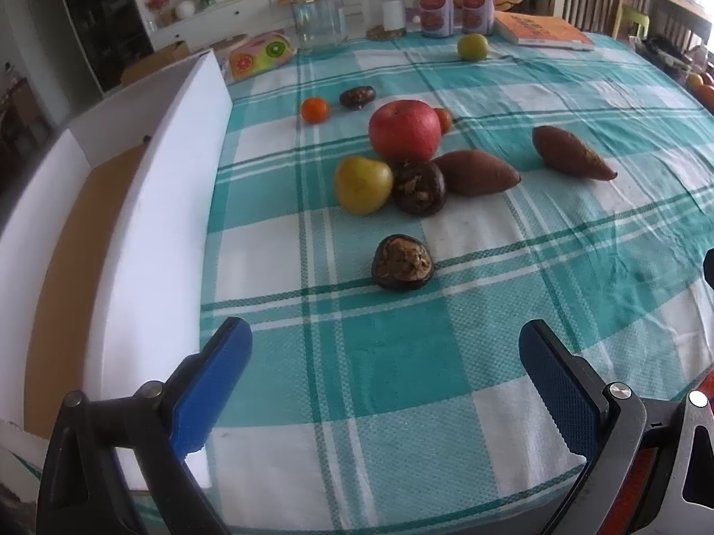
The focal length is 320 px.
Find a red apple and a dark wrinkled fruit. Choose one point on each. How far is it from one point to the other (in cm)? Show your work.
Red apple: pixel (405, 130), depth ≈ 26.1 cm
Dark wrinkled fruit: pixel (419, 188), depth ≈ 25.1 cm
Gap in the image plane ≈ 5.2 cm
Depth gap = 26.1 - 25.1 = 1.0 cm
Total distance = √(gap in the image plane² + depth gap²) = √(5.2² + 1.0²) = 5.3 cm
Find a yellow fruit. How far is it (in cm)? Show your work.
Position in the image: (363, 185)
Edges: (333, 179), (390, 193)
Size in pixels = √((390 - 333)² + (193 - 179)²) = 59 px
True size ≈ 4.6 cm
Distance = focal length · true size / size in pixels = 320 · 4.6 / 59 = 24.9 cm
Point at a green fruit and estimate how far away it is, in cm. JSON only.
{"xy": [473, 47], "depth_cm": 43.2}
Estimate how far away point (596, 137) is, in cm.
32.3
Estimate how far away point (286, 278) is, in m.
0.240
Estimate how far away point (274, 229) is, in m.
0.272
